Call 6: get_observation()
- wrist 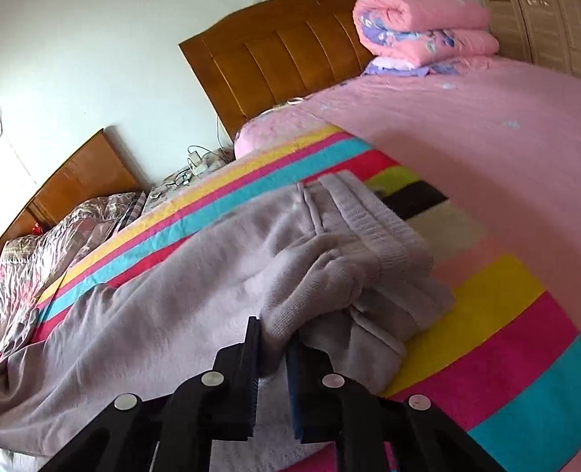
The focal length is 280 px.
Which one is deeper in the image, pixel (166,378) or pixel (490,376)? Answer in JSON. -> {"value": "pixel (166,378)"}
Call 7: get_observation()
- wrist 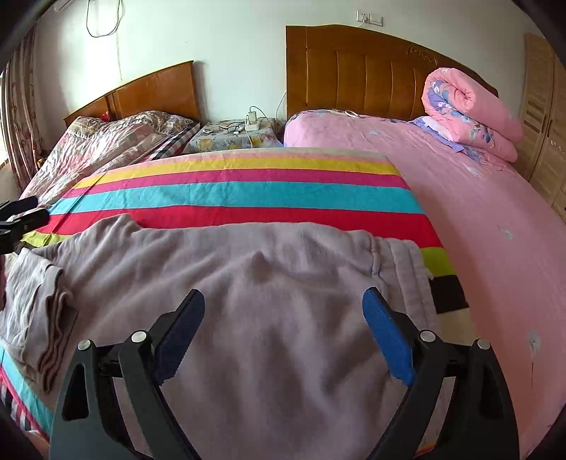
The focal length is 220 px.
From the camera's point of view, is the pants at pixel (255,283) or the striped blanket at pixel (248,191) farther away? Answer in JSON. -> {"value": "striped blanket"}
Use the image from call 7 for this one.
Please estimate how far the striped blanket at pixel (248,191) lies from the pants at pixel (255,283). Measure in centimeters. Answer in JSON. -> {"value_cm": 16.5}
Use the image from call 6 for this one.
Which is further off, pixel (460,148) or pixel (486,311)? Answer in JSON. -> {"value": "pixel (460,148)"}
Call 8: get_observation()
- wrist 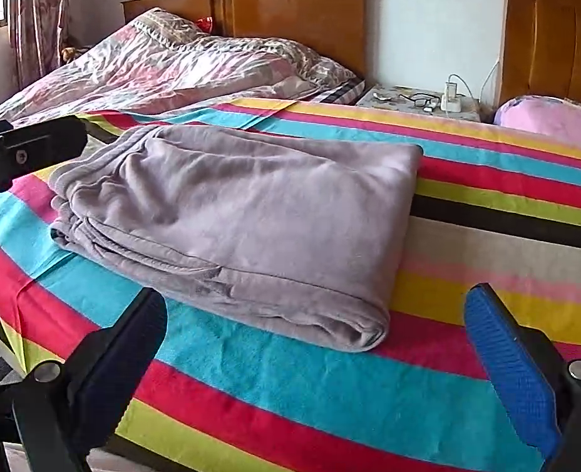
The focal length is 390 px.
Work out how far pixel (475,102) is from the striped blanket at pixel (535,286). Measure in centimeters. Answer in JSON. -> {"value_cm": 139.3}
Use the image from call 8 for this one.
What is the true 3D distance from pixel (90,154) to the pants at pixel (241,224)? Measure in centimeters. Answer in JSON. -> {"value_cm": 35.4}
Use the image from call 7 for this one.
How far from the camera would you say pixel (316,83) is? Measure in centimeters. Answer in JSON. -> {"value_cm": 103.6}
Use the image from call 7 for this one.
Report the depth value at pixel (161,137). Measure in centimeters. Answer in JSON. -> {"value_cm": 106.8}
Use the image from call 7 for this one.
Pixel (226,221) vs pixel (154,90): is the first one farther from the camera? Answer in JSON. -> {"value": false}
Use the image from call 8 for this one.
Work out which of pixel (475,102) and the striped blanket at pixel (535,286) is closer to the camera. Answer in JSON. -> {"value": "striped blanket at pixel (535,286)"}
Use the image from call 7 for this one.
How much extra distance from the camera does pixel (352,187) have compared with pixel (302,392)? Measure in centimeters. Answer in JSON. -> {"value_cm": 19.6}
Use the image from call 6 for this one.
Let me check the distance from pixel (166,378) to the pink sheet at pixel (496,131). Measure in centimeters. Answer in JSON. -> {"value_cm": 69.7}
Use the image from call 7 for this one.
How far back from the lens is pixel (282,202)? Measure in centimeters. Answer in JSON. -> {"value_cm": 28.7}
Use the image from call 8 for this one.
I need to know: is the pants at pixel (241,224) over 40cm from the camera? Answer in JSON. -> {"value": false}
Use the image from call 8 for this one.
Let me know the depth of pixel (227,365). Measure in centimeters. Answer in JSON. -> {"value_cm": 23.7}
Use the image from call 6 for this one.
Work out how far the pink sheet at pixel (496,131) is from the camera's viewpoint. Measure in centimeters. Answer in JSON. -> {"value_cm": 45.0}
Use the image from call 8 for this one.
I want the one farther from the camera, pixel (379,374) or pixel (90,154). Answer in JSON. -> {"value": "pixel (90,154)"}
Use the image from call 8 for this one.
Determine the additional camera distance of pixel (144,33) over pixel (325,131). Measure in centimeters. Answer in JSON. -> {"value_cm": 109.4}
